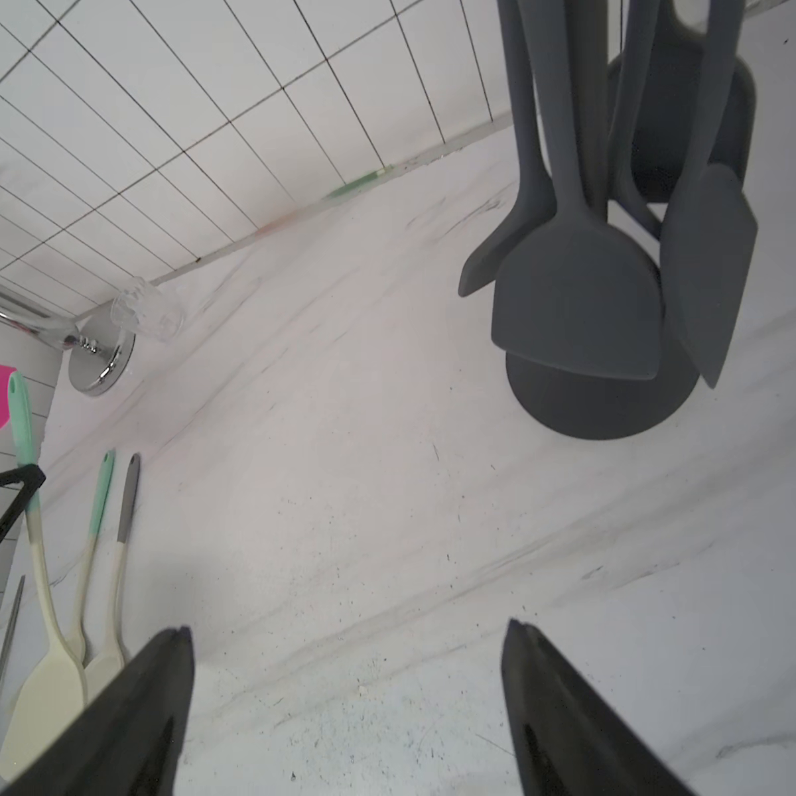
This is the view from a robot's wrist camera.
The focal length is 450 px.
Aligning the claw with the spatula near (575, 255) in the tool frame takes 0.117m right and 0.047m up.
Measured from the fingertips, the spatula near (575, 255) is 0.213m away.
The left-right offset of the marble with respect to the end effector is 0.257m right.
